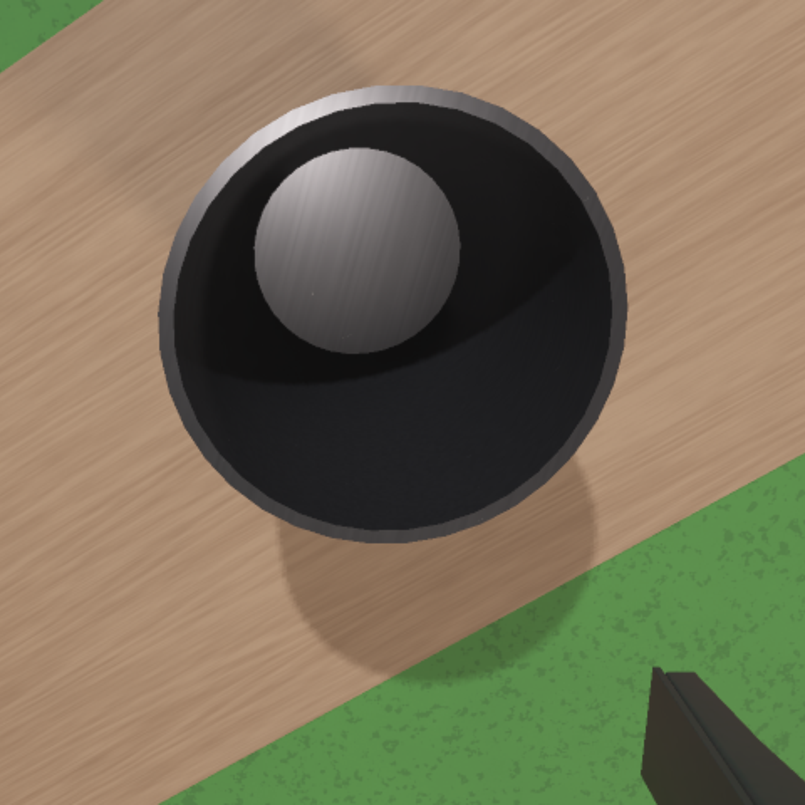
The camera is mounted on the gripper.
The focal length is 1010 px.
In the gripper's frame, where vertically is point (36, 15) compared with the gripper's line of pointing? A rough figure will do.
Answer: Up by 0.08 m.
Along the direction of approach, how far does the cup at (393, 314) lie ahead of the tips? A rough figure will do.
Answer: Around 0.19 m.
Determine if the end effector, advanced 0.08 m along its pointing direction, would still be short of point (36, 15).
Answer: Yes.
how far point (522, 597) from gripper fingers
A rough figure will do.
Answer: Around 0.24 m.
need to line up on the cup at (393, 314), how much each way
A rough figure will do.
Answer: Right by 0.05 m and up by 0.00 m.
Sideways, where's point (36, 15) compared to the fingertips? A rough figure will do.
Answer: Left by 0.05 m.
